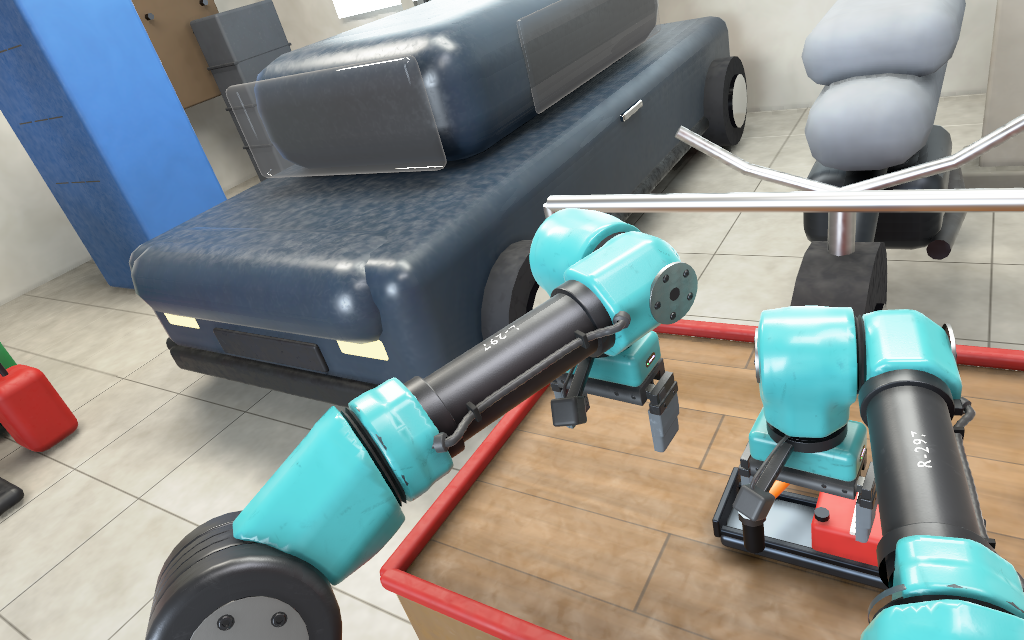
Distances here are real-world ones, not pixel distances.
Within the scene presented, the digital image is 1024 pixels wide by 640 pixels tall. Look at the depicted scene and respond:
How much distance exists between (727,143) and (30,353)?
5.126 m

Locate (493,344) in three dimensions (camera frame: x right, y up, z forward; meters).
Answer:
(-0.013, -0.018, 0.478)

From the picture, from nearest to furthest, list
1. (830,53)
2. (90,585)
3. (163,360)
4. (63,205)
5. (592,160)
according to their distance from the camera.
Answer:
(830,53) → (90,585) → (592,160) → (163,360) → (63,205)

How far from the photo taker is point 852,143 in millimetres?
2001

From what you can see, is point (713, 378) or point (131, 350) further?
point (131, 350)

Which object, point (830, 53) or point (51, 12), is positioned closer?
point (830, 53)

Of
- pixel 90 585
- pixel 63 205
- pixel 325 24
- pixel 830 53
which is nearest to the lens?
pixel 830 53

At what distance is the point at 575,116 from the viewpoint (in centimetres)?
331.4

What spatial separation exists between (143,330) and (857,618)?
4747 millimetres

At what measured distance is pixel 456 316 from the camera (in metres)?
2.459

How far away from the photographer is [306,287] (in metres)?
2.387

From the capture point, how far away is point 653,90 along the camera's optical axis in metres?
3.785

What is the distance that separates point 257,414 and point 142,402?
0.877m

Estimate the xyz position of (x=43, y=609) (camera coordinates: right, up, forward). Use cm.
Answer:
(-173.1, -107.0, 244.7)

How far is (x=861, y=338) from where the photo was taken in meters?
0.543

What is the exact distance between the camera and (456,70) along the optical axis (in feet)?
9.068

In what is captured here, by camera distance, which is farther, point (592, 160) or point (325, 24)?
point (325, 24)

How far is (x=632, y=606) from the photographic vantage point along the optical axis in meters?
0.903

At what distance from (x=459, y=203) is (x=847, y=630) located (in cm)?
208.5

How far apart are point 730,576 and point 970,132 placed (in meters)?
4.285

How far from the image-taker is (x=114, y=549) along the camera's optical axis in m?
2.640

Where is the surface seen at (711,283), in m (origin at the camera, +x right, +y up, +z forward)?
(0.986, 0.180, 3.273)

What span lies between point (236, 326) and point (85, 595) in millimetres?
1166
